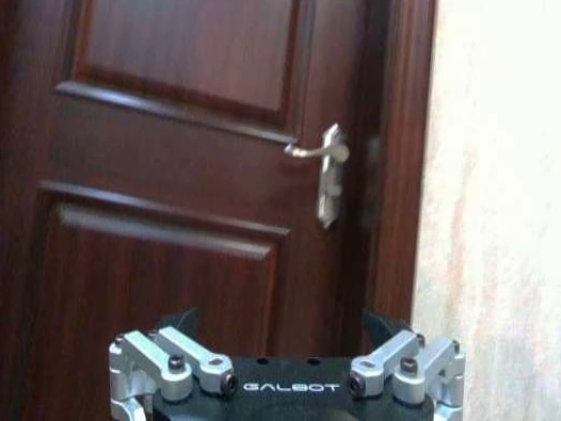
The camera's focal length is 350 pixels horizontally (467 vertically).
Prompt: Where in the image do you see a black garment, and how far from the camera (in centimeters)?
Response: Black garment not found

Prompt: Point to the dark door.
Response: 185,156

